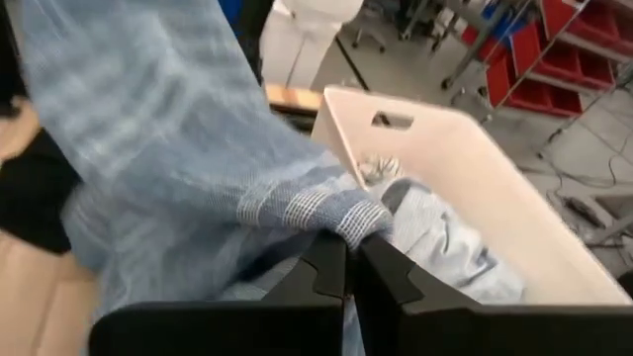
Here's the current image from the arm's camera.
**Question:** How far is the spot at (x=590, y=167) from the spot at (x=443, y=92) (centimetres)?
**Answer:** 165.2 centimetres

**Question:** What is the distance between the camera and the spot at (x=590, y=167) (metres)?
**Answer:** 3.195 metres

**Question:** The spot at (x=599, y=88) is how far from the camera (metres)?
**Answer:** 2.824 metres

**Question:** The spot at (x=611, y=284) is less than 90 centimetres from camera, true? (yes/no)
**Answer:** yes

